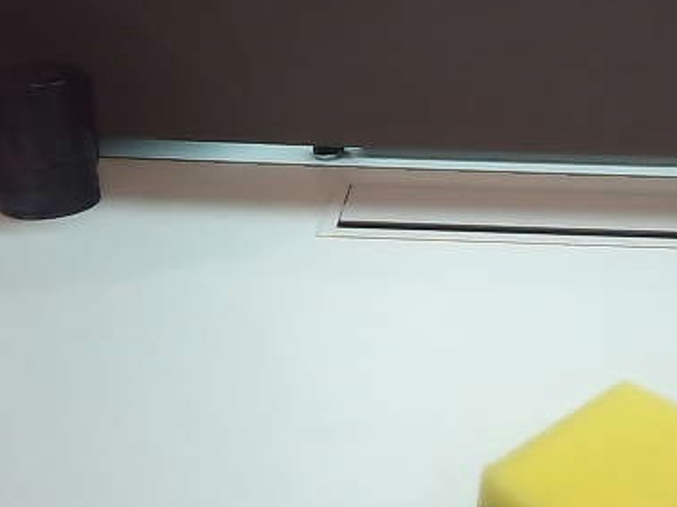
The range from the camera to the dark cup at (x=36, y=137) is 61.1 centimeters.
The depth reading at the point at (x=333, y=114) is 71.0 centimeters.
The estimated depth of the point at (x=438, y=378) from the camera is 42.9 centimeters.
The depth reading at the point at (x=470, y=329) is 47.3 centimeters.
